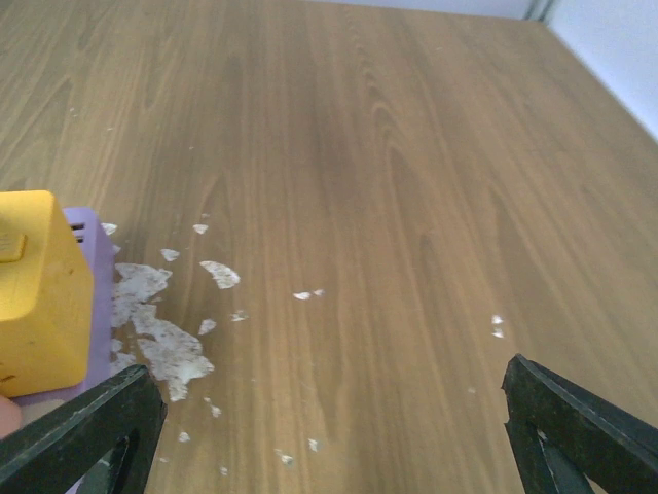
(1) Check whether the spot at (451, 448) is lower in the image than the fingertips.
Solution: Yes.
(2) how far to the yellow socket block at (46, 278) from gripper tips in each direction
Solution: The three-part move needed to put the fingertips on the yellow socket block at (46, 278) is 10.0 centimetres to the left, 0.1 centimetres up and 4.9 centimetres forward.
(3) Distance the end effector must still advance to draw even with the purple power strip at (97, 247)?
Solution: Ignoring sideways offset, the purple power strip at (97, 247) is ahead of the fingertips along the approach axis by 12.3 centimetres.
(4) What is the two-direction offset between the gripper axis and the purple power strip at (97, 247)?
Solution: To line the gripper up with the purple power strip at (97, 247) in its own frame, it should move 12.7 centimetres to the left and 2.3 centimetres down.
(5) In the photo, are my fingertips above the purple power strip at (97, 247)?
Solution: No.
